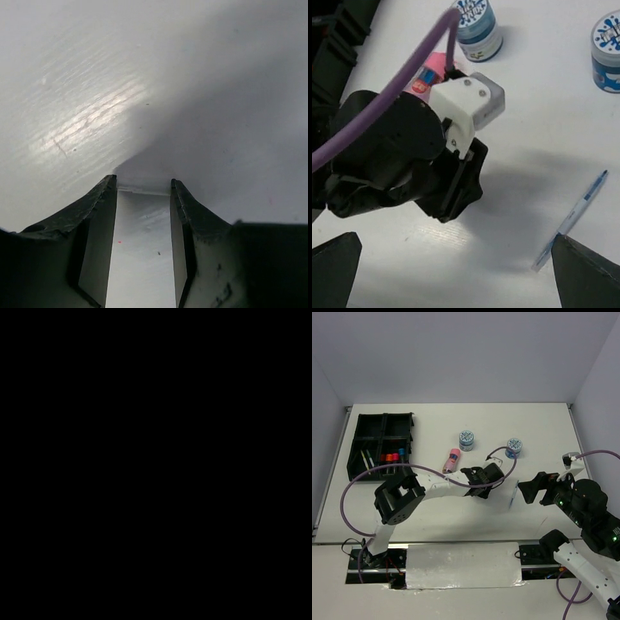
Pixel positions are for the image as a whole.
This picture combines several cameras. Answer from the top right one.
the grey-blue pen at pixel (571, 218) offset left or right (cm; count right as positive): 13
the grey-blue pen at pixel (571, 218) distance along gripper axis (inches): 6
